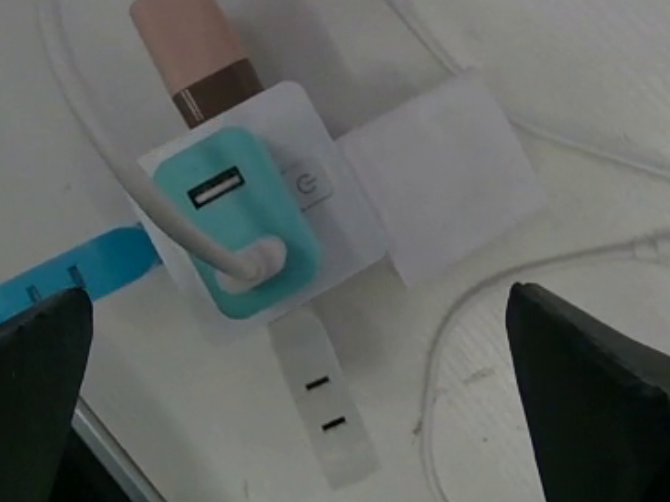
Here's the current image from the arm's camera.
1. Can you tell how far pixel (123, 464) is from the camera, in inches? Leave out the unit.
13.0
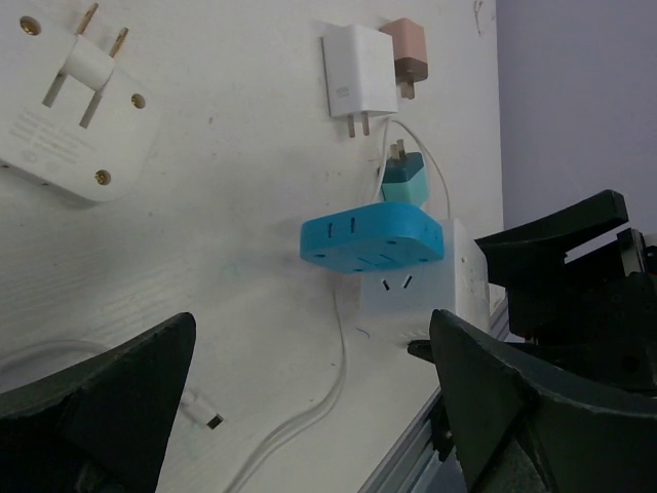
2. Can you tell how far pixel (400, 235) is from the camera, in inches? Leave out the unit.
6.8
